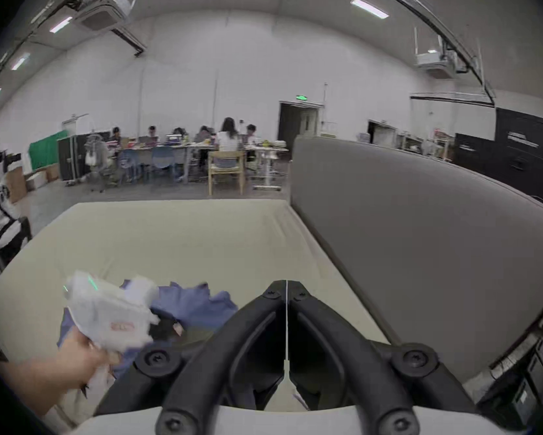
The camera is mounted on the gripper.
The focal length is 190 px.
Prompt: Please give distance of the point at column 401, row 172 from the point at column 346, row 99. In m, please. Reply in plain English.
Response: The point at column 401, row 172 and the point at column 346, row 99 sit about 7.029 metres from each other.

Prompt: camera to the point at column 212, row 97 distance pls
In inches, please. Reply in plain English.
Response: Relative to the camera, the point at column 212, row 97 sits at a depth of 186.0 inches.

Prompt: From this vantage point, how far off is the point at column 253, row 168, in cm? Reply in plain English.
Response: The point at column 253, row 168 appears at a camera distance of 463.0 centimetres.

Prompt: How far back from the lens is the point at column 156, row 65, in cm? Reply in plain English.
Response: Along the camera's viewing axis, the point at column 156, row 65 is 379.1 centimetres out.

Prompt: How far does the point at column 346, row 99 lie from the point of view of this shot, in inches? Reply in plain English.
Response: Relative to the camera, the point at column 346, row 99 sits at a depth of 216.7 inches.

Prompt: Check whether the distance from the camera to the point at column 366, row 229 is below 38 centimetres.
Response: No

